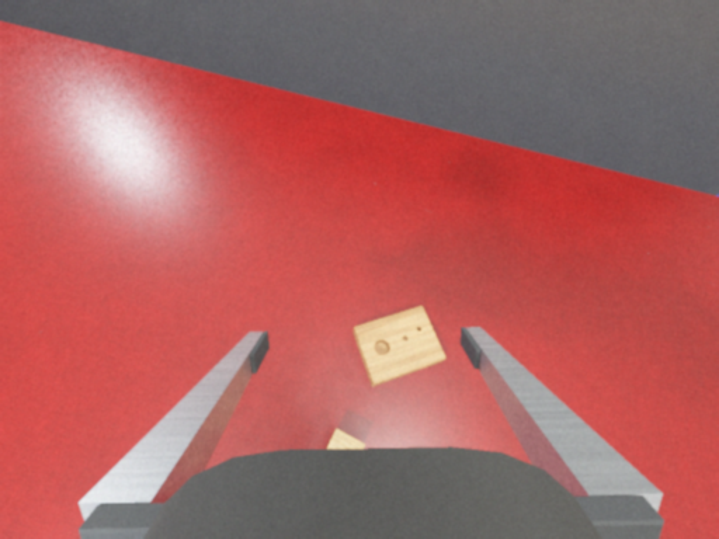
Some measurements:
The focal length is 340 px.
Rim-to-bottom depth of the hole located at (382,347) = 1.3cm
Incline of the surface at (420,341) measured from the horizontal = 0°
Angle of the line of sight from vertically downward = 28°
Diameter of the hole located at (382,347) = 1.5cm
